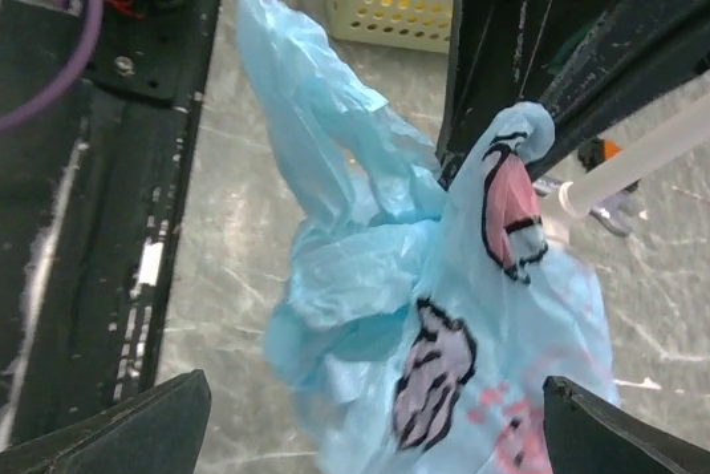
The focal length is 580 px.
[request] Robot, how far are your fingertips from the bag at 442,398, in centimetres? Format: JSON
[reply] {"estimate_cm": 2.1}
